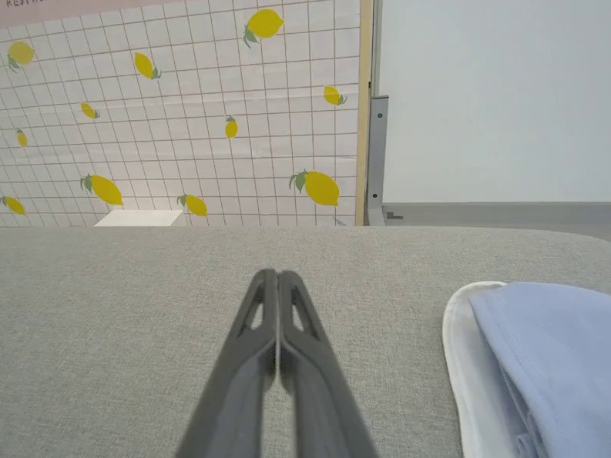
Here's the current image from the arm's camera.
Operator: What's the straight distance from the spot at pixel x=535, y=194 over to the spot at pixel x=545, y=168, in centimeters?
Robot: 7 centimeters
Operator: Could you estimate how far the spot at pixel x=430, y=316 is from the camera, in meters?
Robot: 0.29 meters
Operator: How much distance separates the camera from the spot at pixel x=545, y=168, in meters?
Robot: 0.95 meters
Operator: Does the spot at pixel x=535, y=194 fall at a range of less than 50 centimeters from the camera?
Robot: no
